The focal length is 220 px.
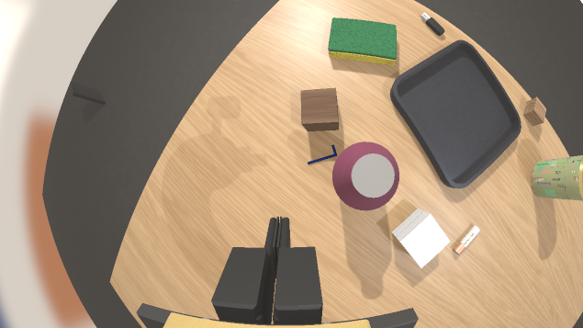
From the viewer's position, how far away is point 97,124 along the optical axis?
172.0 cm

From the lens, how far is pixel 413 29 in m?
0.279

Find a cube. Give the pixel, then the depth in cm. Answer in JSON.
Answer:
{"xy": [319, 109], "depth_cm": 26.4}

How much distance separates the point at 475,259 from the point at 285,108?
394mm

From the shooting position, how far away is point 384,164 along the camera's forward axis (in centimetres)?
13.8

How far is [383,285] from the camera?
27.1cm

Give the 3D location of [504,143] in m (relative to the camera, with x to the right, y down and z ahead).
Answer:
(0.332, -0.032, 0.221)

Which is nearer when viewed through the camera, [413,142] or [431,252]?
[431,252]

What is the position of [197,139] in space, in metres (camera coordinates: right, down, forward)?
(-0.167, -0.044, 0.360)

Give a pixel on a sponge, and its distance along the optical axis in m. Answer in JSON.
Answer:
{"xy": [363, 40], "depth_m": 0.275}

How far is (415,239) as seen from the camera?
221 millimetres

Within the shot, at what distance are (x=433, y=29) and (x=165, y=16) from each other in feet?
7.693

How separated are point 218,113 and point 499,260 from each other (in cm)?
55.5

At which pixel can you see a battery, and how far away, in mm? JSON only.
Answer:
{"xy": [466, 240], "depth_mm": 232}

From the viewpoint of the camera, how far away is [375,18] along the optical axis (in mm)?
296

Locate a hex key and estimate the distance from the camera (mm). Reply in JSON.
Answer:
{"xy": [325, 157], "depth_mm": 302}

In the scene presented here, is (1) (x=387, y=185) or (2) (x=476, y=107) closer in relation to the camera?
(1) (x=387, y=185)

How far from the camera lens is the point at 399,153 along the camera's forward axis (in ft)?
0.917

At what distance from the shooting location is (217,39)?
4.420 ft

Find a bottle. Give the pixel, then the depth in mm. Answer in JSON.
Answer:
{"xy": [365, 175], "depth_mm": 141}

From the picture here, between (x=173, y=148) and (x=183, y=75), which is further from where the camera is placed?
(x=183, y=75)

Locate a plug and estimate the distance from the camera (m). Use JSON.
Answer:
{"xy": [432, 24], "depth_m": 0.259}

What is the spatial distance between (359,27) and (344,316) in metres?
0.454
